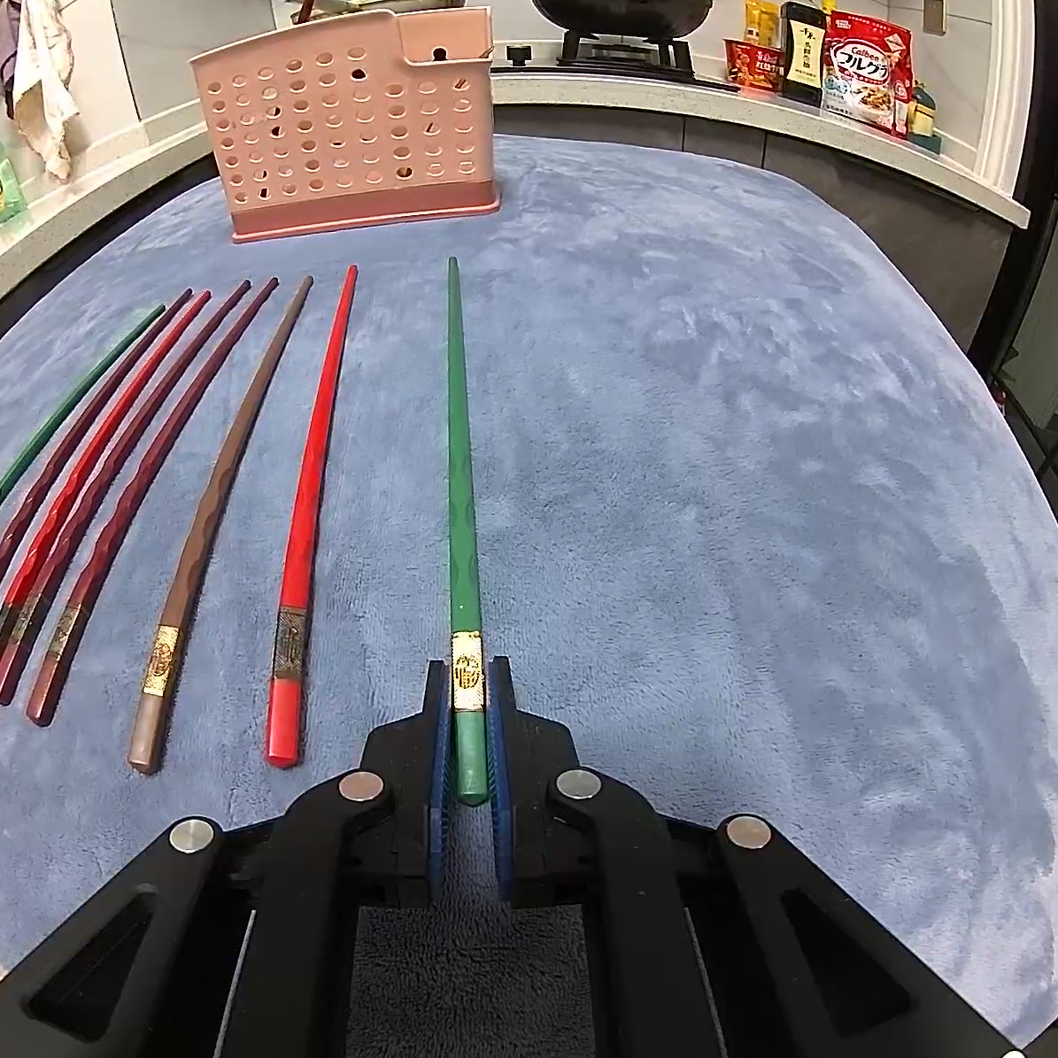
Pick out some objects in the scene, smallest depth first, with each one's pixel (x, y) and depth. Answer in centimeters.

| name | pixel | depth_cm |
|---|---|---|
| brown chopstick | [147, 736] | 11.4 |
| red chopstick | [293, 617] | 13.5 |
| pink plastic basket | [373, 117] | 24.6 |

